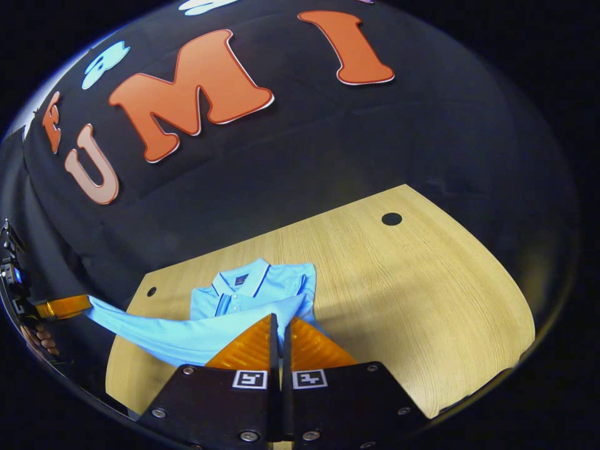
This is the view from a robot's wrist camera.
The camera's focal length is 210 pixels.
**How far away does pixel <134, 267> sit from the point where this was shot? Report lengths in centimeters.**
57.9 cm

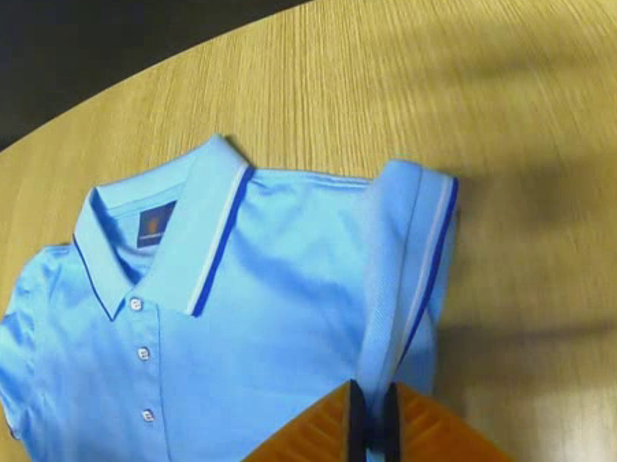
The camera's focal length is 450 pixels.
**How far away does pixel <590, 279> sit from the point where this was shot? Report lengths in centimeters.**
16.4 cm

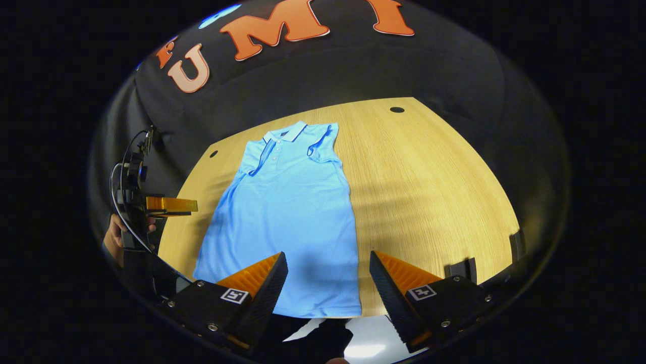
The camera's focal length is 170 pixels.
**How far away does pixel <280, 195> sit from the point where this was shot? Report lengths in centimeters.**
34.9 cm

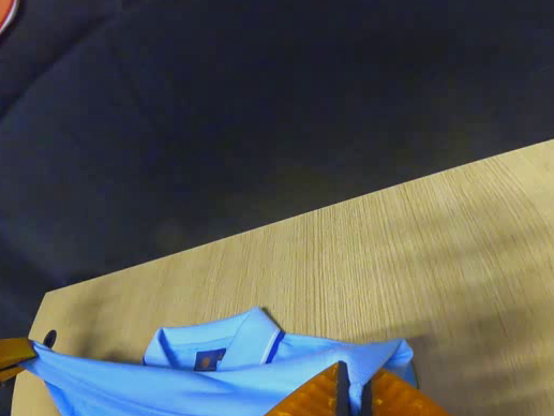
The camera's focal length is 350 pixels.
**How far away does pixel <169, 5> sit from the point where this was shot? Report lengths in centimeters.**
19.6 cm

